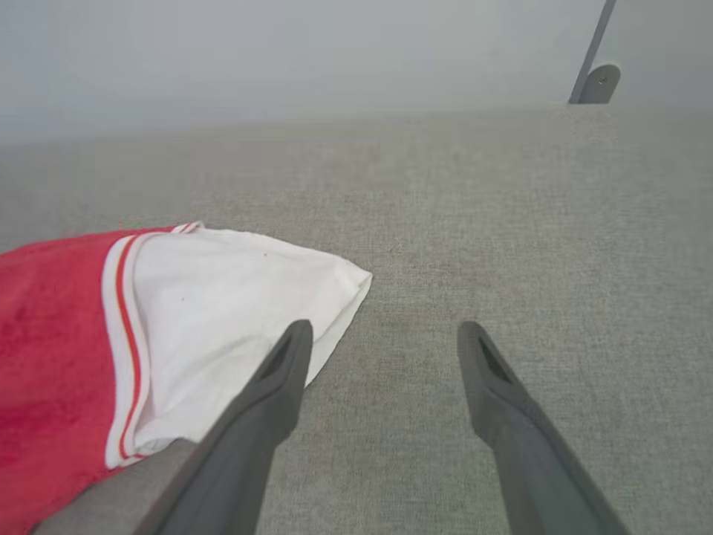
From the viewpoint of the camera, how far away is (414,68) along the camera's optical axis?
0.419 meters

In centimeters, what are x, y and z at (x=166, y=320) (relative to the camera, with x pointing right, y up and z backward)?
(-9.7, -2.7, -19.3)

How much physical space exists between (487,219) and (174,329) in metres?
0.193

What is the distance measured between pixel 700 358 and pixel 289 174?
27.9cm

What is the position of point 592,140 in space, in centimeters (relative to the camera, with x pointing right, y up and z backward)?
(17.9, 9.6, -26.6)

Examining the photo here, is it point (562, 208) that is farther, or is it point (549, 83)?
point (549, 83)

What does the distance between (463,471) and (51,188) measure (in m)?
0.367

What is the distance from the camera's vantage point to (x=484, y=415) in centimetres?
8.5

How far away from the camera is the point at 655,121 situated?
27.3 centimetres

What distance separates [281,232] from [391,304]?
3.50 inches

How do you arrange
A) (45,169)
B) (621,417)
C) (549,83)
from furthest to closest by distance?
(549,83) > (45,169) > (621,417)

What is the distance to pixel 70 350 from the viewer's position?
0.187 metres

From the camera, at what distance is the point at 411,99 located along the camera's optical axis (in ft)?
1.486

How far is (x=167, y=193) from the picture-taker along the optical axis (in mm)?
283

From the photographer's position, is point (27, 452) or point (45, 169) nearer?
point (27, 452)

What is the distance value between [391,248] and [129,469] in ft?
0.595

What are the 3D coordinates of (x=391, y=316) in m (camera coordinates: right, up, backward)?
(0.020, -0.028, -0.207)

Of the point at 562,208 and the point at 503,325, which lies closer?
the point at 503,325

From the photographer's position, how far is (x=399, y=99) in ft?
1.488

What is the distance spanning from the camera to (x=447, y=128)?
0.291 metres

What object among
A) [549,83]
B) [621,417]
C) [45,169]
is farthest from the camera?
[549,83]

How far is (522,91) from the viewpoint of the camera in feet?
1.443

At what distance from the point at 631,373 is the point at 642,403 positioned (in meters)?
0.015
